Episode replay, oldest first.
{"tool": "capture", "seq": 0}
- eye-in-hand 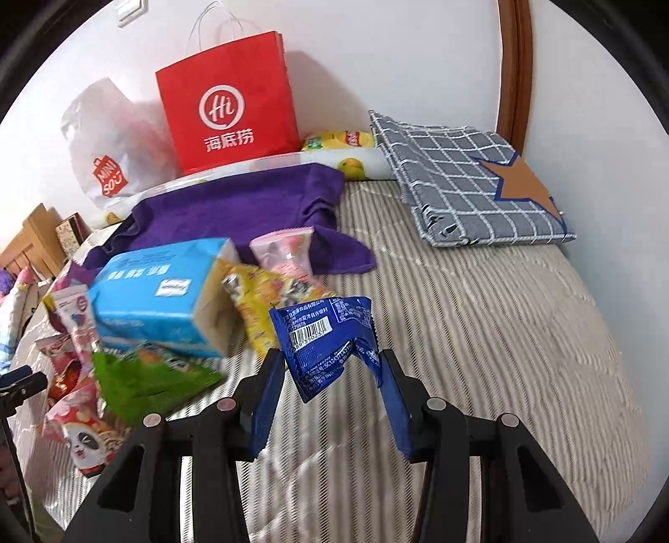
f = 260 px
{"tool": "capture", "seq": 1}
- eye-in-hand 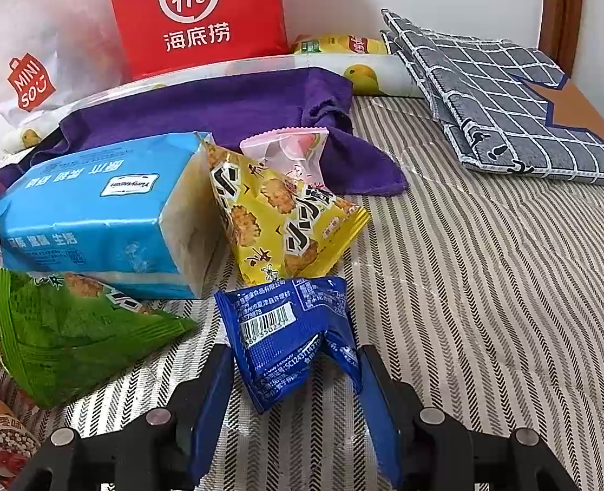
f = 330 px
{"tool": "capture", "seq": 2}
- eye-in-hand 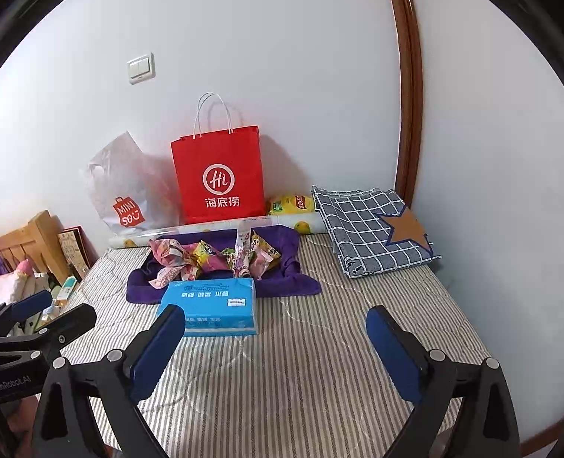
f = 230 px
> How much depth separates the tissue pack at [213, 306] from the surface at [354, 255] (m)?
0.143 m.
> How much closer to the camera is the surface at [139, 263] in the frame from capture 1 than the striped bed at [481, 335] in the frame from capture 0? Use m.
0.040 m.
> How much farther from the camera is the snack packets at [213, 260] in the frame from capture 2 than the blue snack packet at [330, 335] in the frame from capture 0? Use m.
0.330 m.
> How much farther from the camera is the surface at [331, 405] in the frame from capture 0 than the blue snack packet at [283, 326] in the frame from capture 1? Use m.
0.040 m.
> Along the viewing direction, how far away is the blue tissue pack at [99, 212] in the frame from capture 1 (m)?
0.126 m.
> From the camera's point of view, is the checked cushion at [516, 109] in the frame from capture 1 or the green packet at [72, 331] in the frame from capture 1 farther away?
The checked cushion.
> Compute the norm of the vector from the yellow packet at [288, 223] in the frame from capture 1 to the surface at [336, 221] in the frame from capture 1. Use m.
0.027 m.
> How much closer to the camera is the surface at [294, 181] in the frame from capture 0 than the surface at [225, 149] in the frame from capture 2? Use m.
0.166 m.
